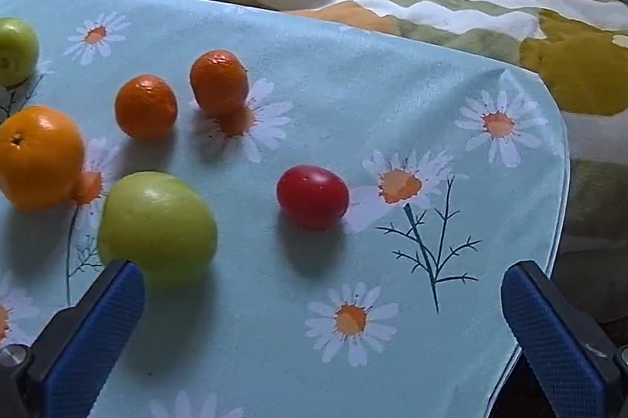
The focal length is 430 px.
Q: Edge to edge, how wide is the small red tomato at (312, 195)? Measure in centimeters. Answer in a sentence.
A: That'd be about 3.4 centimetres.
